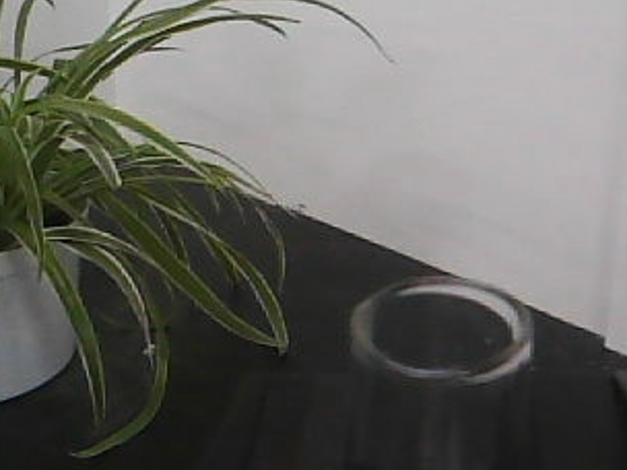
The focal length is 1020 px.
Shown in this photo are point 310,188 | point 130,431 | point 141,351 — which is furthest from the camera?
point 310,188

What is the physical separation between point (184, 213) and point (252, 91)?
30.0 centimetres

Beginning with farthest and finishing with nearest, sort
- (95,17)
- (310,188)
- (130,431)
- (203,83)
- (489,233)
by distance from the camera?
1. (95,17)
2. (203,83)
3. (310,188)
4. (489,233)
5. (130,431)

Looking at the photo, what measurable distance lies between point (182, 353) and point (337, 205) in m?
0.281

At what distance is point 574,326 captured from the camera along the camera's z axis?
888 mm

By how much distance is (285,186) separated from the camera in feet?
3.698

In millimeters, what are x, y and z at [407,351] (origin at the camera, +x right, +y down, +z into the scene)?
(10, 13, 112)

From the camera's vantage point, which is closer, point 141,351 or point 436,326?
point 436,326

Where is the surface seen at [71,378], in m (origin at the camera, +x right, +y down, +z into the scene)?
(-0.186, 0.111, 0.831)

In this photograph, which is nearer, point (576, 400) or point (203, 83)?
point (576, 400)

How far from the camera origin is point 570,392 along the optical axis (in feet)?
0.379

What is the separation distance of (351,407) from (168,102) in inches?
45.60

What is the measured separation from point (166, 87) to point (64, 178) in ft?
1.638

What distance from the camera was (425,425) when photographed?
0.100 m

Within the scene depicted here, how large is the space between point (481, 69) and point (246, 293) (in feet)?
0.968

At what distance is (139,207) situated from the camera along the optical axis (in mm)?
928

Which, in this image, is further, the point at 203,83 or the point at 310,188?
the point at 203,83

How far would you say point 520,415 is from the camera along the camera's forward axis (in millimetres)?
102

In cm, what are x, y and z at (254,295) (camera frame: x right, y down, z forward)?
(-5.3, 5.5, 94.1)

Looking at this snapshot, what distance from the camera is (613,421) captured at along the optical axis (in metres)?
0.111

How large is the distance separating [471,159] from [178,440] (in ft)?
1.184

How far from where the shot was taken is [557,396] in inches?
4.49

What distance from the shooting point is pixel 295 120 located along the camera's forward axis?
1.080 metres
